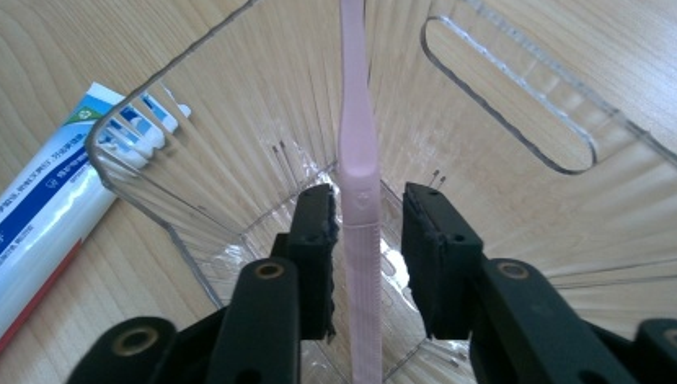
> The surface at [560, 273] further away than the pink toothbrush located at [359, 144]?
yep
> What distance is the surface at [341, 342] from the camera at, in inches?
about 6.4 inches
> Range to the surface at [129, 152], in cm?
about 9.1 centimeters
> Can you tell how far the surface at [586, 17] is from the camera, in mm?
about 223 millimeters
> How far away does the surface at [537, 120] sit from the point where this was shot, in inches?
about 7.8 inches
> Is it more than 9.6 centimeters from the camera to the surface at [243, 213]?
yep
